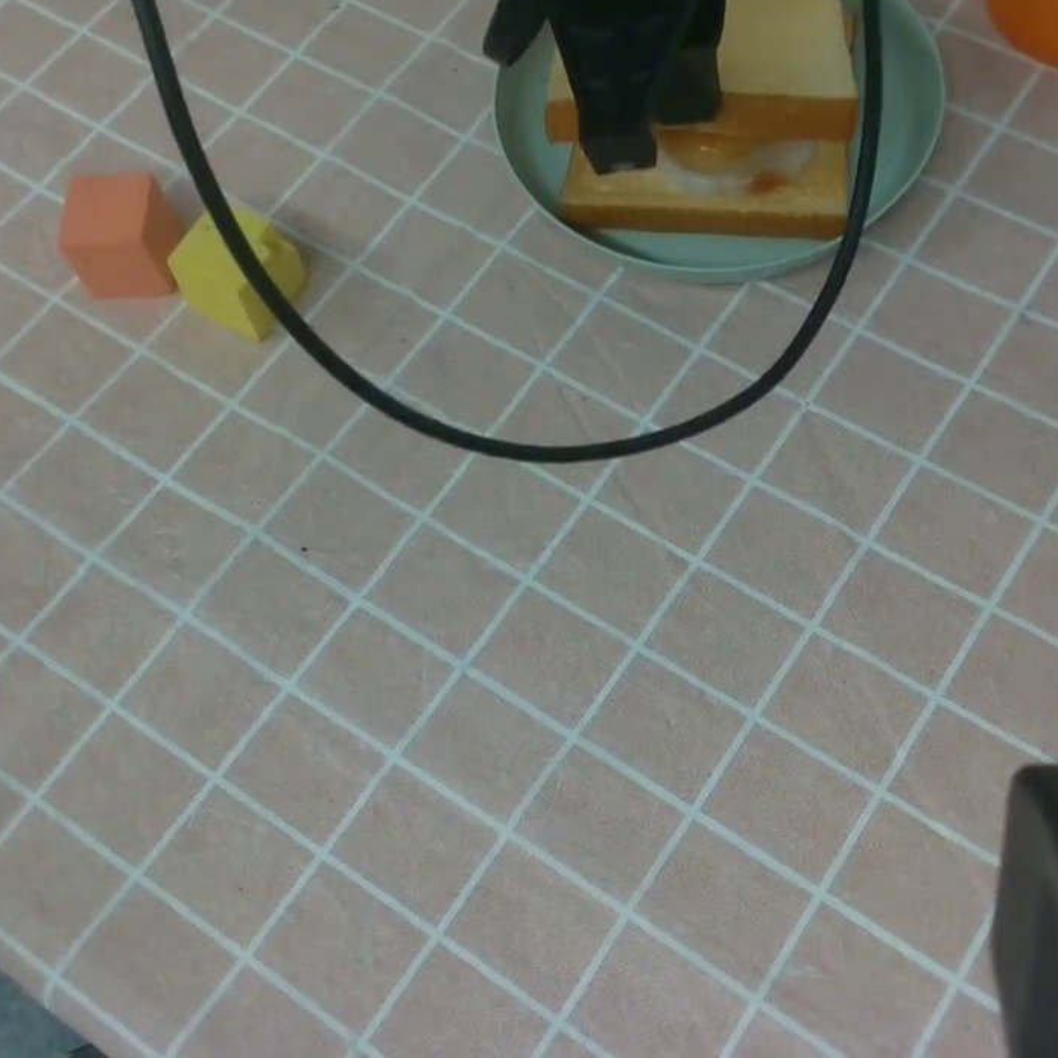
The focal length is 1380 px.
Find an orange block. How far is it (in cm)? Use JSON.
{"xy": [122, 231], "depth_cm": 54.7}
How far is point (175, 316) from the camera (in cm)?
57.1
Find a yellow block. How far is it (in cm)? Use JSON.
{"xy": [209, 300], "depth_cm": 55.3}
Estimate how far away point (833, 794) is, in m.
0.46
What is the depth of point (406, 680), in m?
0.49
